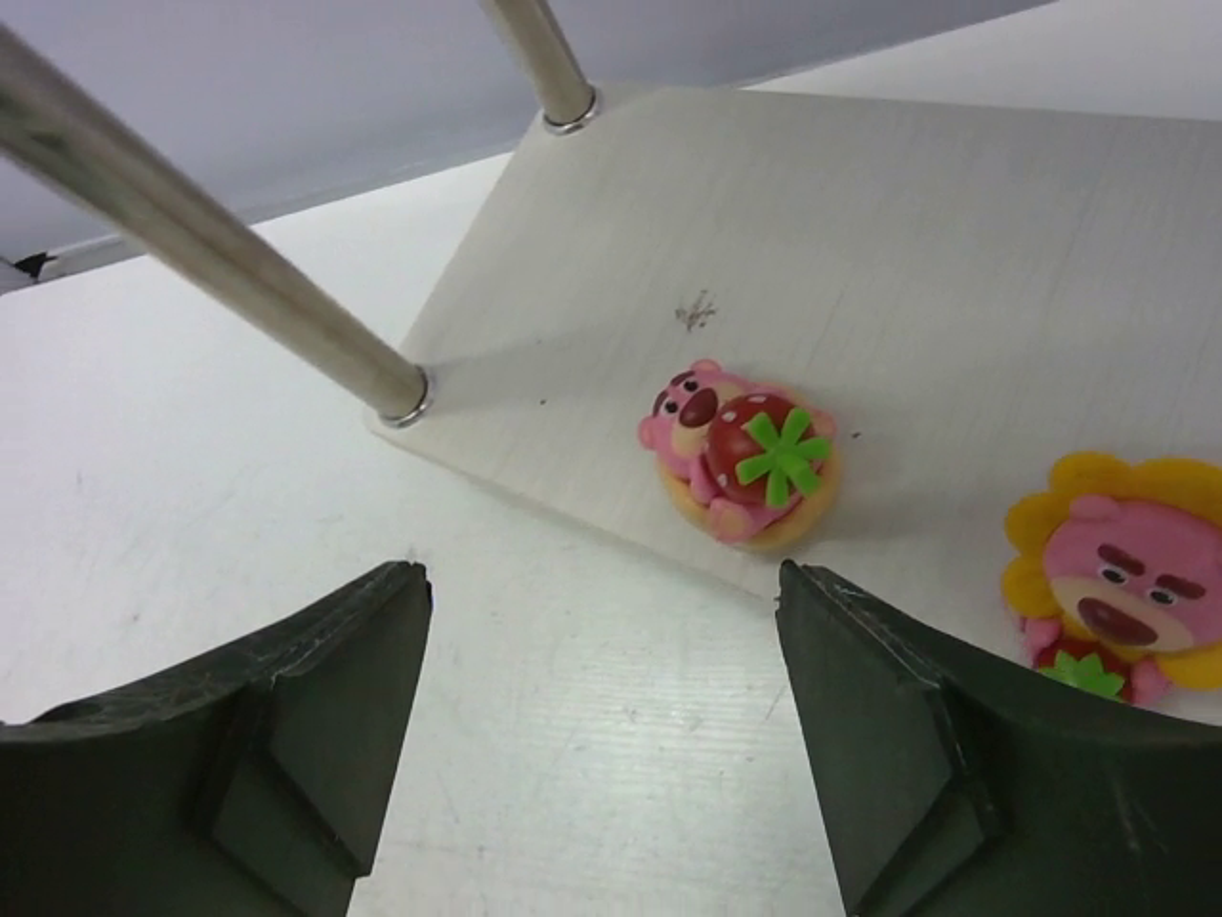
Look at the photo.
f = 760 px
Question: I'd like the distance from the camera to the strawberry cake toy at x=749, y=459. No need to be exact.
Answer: 19 cm

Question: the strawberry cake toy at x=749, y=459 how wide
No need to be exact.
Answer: 6 cm

